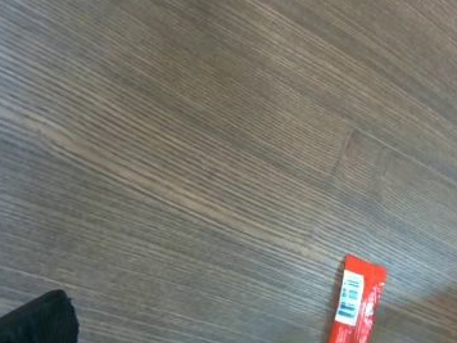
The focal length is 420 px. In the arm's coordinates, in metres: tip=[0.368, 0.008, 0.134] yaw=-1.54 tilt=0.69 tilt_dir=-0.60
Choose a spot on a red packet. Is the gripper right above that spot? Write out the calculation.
Red packet: pixel (365, 275)
Where the gripper would land: (163, 247)
Error right in the picture ≈ 0.135 m
Error up in the picture ≈ -0.025 m
Picture right, in the arm's axes = (cos(yaw), sin(yaw)) = (cos(-1.54), sin(-1.54)) = (0.031, -1.000)
Picture up, in the arm's axes = (-sin(yaw), cos(yaw)) = (1.000, 0.031)
Move = error right * picture right + error up * picture up = 0.135 * (0.031, -1.000) + (-0.025) * (1.000, 0.031) = (-0.021, -0.136) m
Target = tip + move = (0.368, 0.008) + (-0.021, -0.136) = (0.347, -0.128) m
Length of the move = sqrt((-0.021)^2 + (-0.136)^2) = 0.138 m
Lined up (within 0.02 m)? 0.138 >= 0.02, so no
